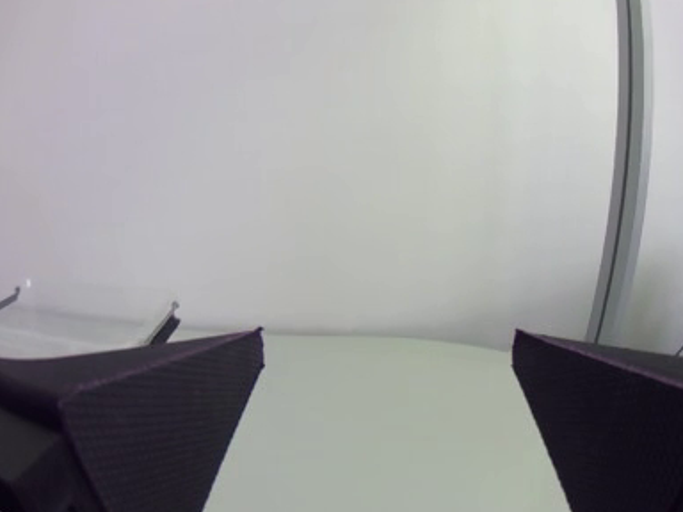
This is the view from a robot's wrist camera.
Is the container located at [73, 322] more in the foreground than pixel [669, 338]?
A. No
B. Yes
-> B
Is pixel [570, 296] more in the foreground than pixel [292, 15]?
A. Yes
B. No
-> B
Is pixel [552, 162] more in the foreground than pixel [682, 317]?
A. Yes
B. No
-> A
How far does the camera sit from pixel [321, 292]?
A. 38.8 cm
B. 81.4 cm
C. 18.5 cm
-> B
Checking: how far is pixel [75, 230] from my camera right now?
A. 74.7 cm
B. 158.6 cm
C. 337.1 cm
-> A
